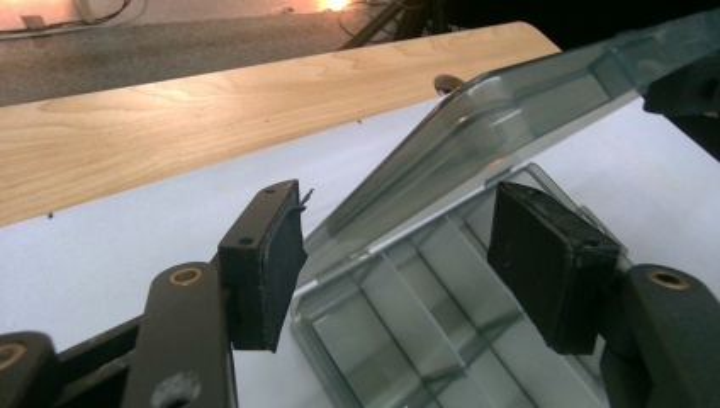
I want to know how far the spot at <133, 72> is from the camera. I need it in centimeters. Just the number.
113.7
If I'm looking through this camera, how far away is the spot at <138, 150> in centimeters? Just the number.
24.3
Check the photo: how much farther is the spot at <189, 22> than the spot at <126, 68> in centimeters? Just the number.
18.5
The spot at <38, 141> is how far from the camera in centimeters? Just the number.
22.5
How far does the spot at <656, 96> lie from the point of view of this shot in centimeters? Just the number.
15.9
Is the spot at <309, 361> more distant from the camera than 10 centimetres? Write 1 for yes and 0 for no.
1
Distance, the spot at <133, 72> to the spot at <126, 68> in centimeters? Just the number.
2.3
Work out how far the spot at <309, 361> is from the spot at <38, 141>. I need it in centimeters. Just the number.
21.4
